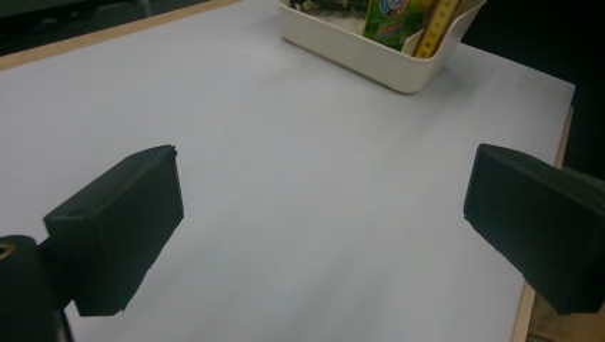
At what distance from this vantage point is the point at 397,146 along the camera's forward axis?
1.022 ft

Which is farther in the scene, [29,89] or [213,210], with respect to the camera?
[29,89]

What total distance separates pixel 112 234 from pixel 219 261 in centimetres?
15.5

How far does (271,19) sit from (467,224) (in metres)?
0.42

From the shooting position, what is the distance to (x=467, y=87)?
0.41 metres

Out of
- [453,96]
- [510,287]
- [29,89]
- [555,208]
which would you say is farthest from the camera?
[453,96]

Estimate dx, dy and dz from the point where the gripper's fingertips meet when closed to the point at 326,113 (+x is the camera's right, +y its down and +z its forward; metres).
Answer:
(0.021, -0.059, 0.228)

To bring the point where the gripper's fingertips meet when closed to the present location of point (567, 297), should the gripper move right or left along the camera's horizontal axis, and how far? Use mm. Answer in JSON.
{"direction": "right", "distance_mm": 50}

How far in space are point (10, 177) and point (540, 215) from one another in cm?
32.2

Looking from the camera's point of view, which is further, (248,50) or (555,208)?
(248,50)

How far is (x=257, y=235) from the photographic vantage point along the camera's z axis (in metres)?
0.22

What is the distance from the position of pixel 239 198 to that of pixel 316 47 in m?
0.26

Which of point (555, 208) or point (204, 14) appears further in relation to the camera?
point (204, 14)

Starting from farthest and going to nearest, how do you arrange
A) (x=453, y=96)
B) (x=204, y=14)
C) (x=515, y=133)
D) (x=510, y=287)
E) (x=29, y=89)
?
(x=204, y=14) > (x=453, y=96) > (x=515, y=133) > (x=29, y=89) > (x=510, y=287)

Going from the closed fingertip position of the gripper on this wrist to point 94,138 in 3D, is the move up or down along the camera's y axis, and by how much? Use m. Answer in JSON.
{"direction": "up", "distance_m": 0.024}

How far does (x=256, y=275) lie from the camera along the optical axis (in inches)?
8.03

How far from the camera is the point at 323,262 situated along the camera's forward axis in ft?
0.71

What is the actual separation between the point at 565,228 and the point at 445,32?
329 millimetres

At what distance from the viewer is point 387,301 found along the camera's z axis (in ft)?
0.66

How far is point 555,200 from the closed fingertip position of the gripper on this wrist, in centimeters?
6.6

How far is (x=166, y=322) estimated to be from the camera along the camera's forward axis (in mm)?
178

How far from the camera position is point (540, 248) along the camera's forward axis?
0.07 meters

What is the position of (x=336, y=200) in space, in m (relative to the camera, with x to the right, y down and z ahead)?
(0.028, 0.023, 0.255)

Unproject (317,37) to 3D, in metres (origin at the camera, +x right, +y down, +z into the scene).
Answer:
(0.019, -0.174, 0.400)

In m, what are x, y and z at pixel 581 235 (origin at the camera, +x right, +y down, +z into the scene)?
(0.055, 0.013, 0.061)

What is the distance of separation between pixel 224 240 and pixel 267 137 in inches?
4.57

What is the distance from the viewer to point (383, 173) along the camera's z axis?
0.929ft
